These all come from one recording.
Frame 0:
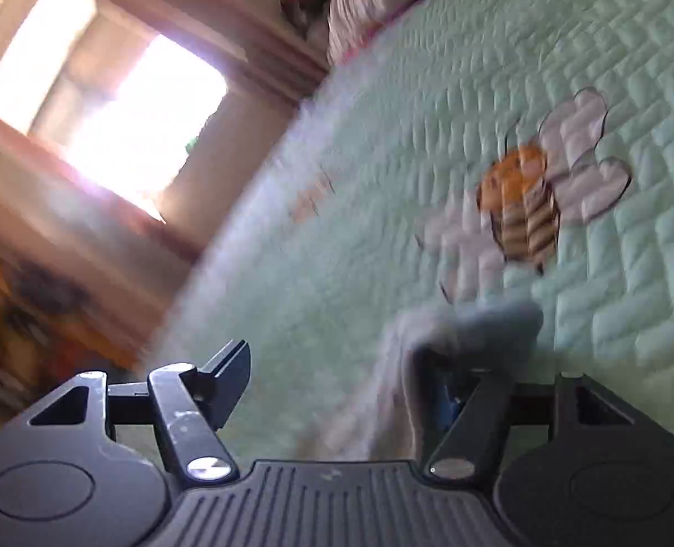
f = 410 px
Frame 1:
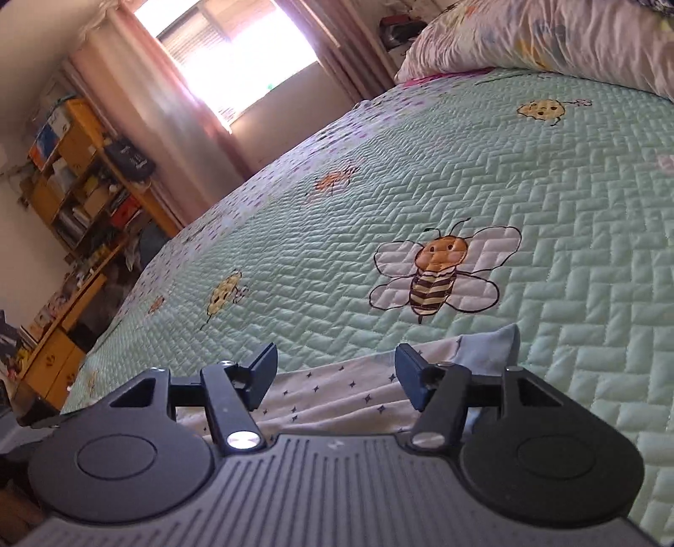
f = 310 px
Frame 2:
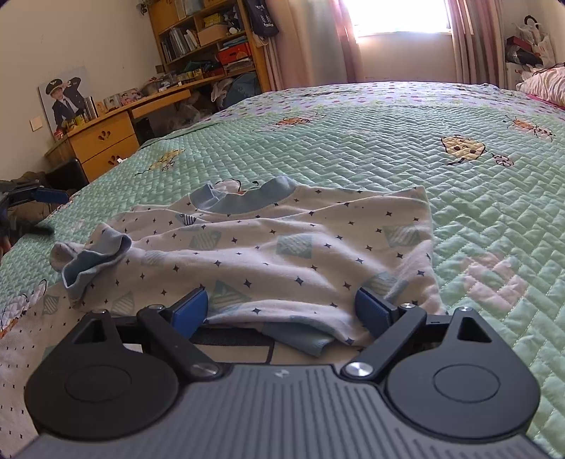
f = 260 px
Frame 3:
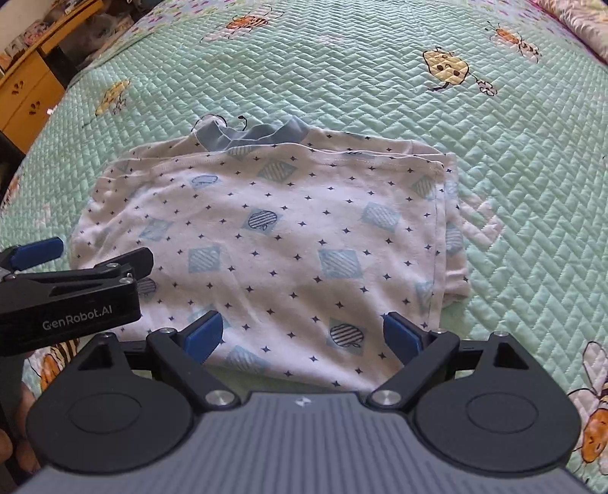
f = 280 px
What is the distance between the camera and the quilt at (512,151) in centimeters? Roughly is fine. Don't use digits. twenty-four centimetres
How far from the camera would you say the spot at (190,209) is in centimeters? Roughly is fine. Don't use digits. twenty-four centimetres
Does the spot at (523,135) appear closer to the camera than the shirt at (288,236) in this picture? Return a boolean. false
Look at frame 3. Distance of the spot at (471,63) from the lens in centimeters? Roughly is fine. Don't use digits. thirty-one centimetres
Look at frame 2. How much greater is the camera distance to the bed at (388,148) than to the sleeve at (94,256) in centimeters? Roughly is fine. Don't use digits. seventeen centimetres
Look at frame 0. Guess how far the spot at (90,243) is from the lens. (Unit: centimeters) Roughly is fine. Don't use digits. two hundred nine centimetres
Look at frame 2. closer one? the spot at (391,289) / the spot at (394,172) the spot at (391,289)
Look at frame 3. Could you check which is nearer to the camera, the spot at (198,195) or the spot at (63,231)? the spot at (198,195)
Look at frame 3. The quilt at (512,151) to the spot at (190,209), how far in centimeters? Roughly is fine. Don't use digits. thirty-four centimetres
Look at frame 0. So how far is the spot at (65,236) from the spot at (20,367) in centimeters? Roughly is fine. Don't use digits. eighty-five centimetres
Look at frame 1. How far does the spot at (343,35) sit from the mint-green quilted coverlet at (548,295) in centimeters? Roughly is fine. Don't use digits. two hundred thirty-nine centimetres
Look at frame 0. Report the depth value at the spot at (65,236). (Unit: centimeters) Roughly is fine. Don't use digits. two hundred four centimetres
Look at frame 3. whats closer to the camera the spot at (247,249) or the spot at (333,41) the spot at (247,249)
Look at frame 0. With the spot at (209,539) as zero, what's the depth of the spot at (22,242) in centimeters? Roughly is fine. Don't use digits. one hundred ninety-two centimetres
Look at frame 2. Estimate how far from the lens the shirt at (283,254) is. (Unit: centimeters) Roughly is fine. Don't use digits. eighteen centimetres
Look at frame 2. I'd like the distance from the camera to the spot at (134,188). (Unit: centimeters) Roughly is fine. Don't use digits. forty-five centimetres
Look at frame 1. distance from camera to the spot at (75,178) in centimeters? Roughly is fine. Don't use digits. one hundred seventy-six centimetres
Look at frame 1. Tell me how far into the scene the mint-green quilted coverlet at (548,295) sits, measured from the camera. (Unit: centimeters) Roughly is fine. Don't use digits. sixteen centimetres
